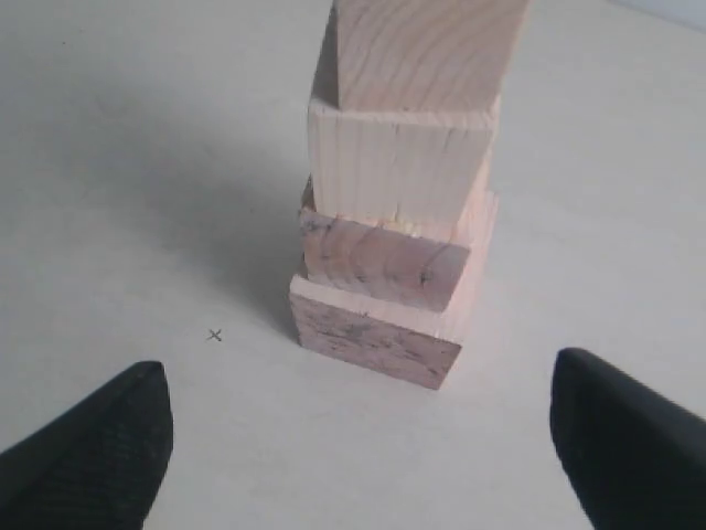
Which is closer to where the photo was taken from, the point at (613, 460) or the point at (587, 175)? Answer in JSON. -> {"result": "point at (613, 460)"}
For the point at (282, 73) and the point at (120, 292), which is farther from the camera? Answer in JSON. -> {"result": "point at (282, 73)"}
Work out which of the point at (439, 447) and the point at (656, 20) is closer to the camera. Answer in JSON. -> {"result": "point at (439, 447)"}
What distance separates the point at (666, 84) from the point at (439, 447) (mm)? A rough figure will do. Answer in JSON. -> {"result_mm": 305}
